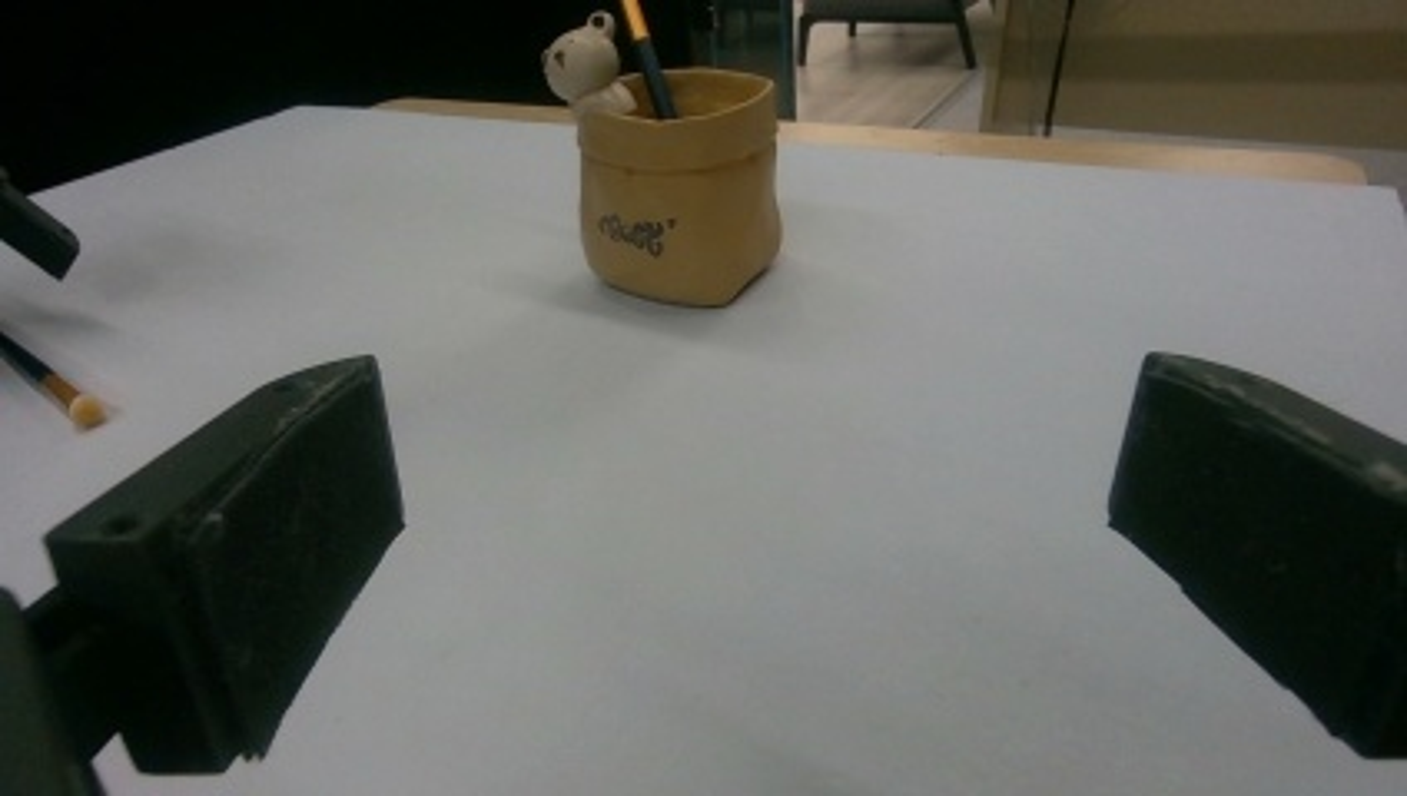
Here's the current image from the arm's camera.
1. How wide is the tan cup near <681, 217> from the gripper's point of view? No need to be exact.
About 8 cm.
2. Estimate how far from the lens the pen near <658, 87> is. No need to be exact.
About 30 cm.
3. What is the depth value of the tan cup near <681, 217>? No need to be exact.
About 27 cm.
